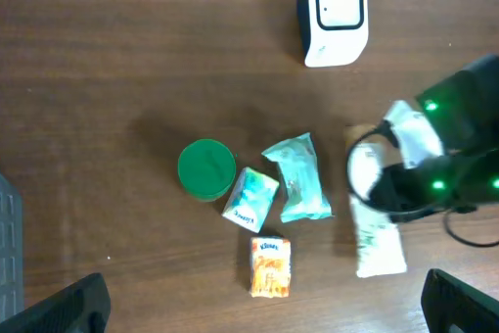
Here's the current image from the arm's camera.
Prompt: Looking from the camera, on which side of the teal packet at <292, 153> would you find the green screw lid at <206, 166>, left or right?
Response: Left

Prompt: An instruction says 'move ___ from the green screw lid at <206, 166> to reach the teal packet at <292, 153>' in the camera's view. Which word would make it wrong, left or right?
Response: Left

